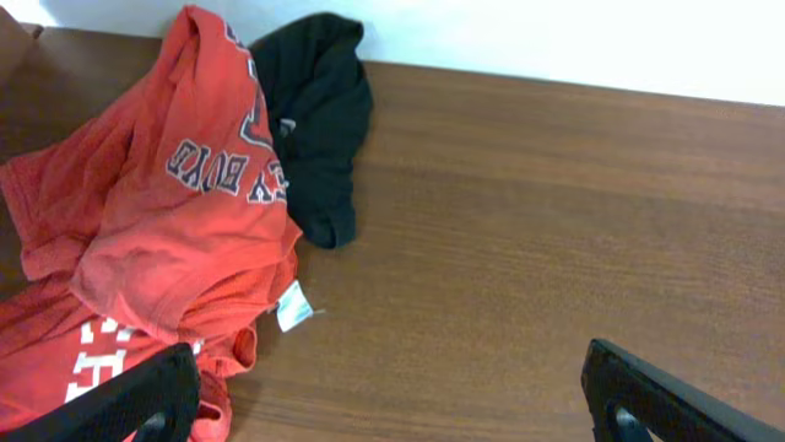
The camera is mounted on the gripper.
the small white label seen at (296,311) width estimate	3 cm.
